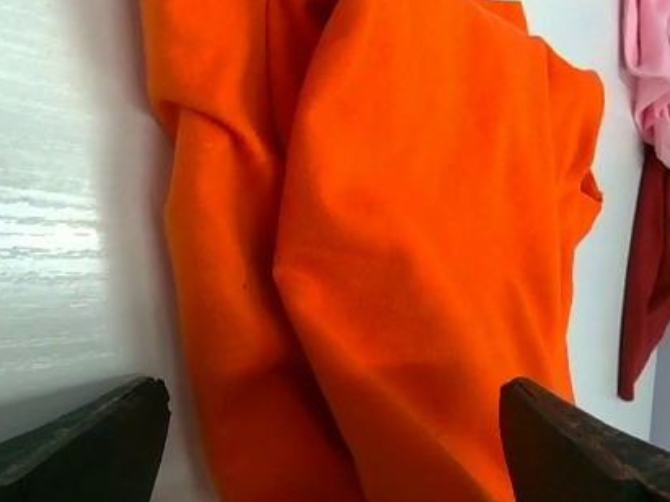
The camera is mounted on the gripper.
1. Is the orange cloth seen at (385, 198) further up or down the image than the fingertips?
In the image, the orange cloth seen at (385, 198) appears further up.
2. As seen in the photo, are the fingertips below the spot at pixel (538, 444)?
No.
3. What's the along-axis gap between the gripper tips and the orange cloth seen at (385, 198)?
4 cm more.
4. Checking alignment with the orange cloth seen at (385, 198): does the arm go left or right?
I'm going with right.
